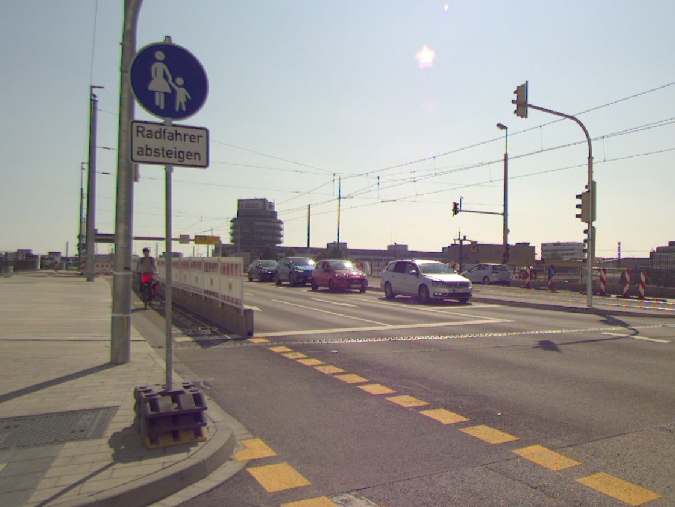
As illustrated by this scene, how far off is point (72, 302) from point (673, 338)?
14.6m

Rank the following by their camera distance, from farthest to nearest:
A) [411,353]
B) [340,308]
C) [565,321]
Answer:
[340,308], [565,321], [411,353]

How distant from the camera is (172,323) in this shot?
43.7ft

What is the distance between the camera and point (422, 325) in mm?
12359

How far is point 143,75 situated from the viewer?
492 centimetres

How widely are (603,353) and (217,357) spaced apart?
5.93 metres

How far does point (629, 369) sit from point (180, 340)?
747 cm

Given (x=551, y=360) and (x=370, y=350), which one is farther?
(x=370, y=350)

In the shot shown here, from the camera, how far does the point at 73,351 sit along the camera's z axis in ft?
28.0

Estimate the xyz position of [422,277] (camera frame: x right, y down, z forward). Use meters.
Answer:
(2.97, 0.82, 20.36)

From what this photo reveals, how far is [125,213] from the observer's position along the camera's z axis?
8.03m

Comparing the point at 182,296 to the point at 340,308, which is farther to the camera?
the point at 182,296

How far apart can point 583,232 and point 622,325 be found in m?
5.73

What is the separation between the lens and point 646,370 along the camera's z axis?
7360mm

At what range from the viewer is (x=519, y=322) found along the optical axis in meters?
12.9

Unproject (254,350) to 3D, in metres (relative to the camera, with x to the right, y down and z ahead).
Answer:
(-1.28, 1.48, 9.65)

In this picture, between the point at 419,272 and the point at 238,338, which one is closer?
the point at 238,338

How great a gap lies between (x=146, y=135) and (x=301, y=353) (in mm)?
5025

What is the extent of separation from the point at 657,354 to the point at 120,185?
319 inches

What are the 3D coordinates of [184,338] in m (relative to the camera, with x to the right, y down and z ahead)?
(-2.70, 1.46, 11.16)

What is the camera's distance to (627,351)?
8893 mm

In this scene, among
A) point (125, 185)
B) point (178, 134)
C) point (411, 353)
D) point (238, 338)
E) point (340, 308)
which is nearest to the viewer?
point (178, 134)

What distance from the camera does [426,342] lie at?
10215mm
